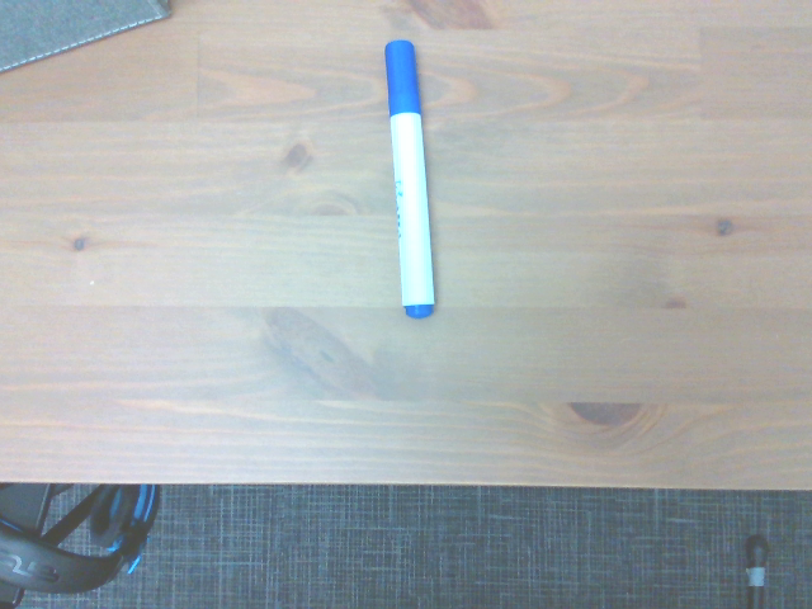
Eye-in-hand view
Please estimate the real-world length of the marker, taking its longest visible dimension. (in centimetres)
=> Along its longest axis, the marker measures 13.5 cm.
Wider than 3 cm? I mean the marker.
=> No.
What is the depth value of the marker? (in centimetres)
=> The depth of the marker is 36.9 cm.
